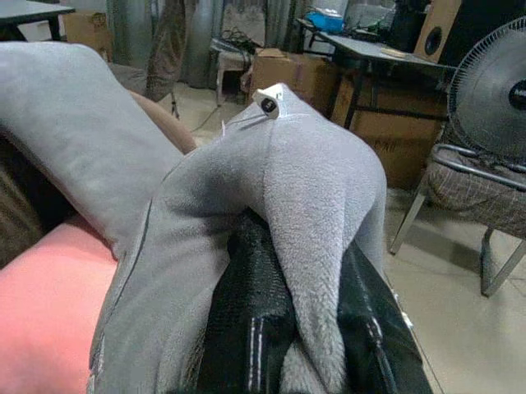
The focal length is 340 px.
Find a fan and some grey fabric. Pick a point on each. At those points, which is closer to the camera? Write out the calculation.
Fan: at (486, 103), depth ≈ 112.3 cm
Grey fabric: at (68, 115), depth ≈ 50.8 cm
Compare the depths: 50.8 < 112.3
Closer: grey fabric
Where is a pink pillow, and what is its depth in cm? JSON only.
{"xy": [53, 286], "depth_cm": 42.0}
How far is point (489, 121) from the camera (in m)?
1.147
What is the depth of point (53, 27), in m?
1.187
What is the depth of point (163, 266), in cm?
11.4
